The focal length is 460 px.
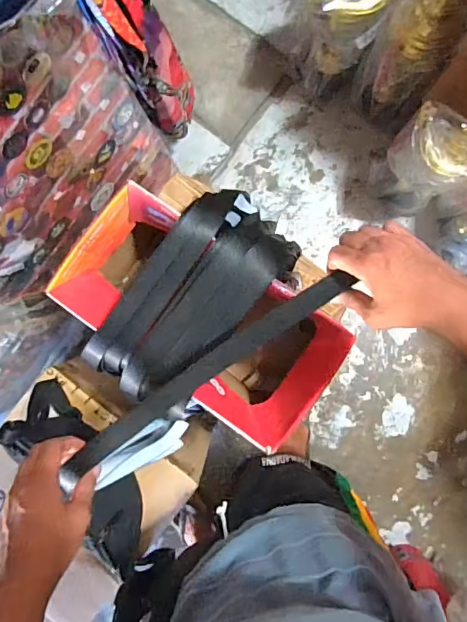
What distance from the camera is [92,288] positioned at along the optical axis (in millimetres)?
764

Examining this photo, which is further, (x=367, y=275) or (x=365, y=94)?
(x=365, y=94)

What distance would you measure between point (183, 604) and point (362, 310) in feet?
1.35

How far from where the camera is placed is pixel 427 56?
3.233 ft

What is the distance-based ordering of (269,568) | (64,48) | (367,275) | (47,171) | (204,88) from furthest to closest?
(204,88)
(47,171)
(64,48)
(269,568)
(367,275)

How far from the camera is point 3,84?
0.57 meters

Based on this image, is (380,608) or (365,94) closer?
(380,608)

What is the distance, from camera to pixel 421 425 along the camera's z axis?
1.40 metres

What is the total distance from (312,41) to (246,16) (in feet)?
1.04

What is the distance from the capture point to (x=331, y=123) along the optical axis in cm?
136.9

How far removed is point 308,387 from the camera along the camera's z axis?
2.454ft

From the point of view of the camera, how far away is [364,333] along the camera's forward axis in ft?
4.56

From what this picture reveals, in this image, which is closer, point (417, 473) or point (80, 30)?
point (80, 30)

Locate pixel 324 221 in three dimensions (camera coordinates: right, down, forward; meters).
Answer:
(0.281, -0.278, 1.391)

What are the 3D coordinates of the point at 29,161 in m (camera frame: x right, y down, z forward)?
(-0.322, -0.239, 0.724)

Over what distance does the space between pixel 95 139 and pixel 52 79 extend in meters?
0.20

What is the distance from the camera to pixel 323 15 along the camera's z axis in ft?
3.19

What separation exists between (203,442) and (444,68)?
109.0 cm

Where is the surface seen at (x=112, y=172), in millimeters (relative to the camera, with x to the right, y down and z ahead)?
(-261, -304, 989)

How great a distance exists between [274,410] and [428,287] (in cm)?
40.5

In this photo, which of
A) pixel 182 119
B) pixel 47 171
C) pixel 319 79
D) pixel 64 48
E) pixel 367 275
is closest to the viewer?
pixel 367 275

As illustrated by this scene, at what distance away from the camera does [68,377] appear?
1001 mm
